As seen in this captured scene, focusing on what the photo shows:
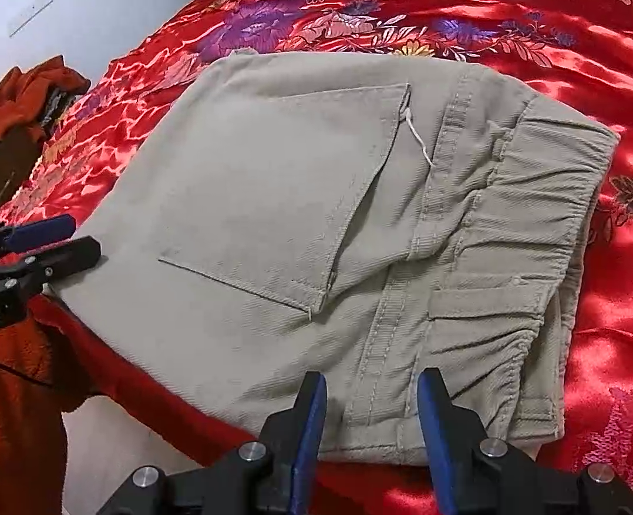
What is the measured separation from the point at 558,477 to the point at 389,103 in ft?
0.532

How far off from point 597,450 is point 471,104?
15.1 centimetres

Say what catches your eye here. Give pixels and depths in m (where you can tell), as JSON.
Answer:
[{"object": "pants", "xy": [341, 214], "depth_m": 0.146}, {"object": "elastic waistband", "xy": [535, 238], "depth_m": 0.109}, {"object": "orange cloth", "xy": [36, 91]}]

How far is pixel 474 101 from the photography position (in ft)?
0.446

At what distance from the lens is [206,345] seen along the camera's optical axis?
14.5 cm

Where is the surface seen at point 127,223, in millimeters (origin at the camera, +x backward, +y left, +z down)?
(-209, 121, -24)

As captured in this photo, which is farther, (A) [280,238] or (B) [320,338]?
(A) [280,238]

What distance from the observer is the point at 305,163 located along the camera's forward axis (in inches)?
6.63

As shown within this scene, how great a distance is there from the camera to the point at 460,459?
68 mm

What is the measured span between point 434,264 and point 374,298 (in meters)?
0.025

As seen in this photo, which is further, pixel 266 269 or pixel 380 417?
pixel 266 269

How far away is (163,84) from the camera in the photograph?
16.51 inches

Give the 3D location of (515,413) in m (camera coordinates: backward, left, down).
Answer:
(-0.092, -0.061, 0.048)

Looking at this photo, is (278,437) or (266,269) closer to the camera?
(278,437)

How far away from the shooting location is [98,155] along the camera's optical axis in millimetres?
375

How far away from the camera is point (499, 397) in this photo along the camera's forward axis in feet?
0.303

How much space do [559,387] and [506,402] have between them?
22mm

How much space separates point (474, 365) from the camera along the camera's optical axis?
10.1 centimetres
